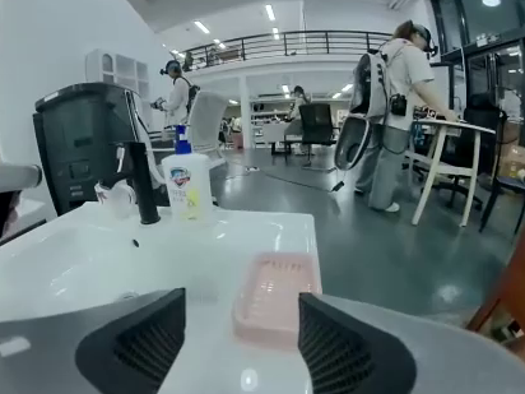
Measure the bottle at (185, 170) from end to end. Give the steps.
Actual size ≈ 15.6 cm
Endpoints: (182, 135), (190, 219)
Size in the image = √((190 - 182)² + (219 - 135)²) = 84 px
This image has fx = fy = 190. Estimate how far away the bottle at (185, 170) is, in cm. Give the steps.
Depth = focal length × actual size / size in the image = 190 × 15.6 / 84 = 35.3 cm
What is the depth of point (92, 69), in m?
1.70
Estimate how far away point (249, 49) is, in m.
4.75
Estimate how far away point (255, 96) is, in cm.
552.3
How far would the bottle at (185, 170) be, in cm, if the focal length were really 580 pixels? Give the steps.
Depth = focal length × actual size / size in the image = 580 × 15.6 / 84 = 107.7 cm
